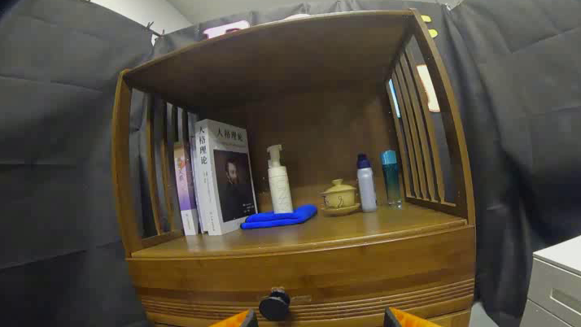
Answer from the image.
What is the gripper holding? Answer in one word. Nothing
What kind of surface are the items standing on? A wooden shelf
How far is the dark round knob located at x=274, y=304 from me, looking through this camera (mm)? It's about 274 millimetres away.
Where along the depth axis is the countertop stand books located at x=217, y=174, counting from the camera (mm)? I'd estimate 534 millimetres.
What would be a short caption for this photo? Books, bottles and a lidded pot in a wooden cabinet
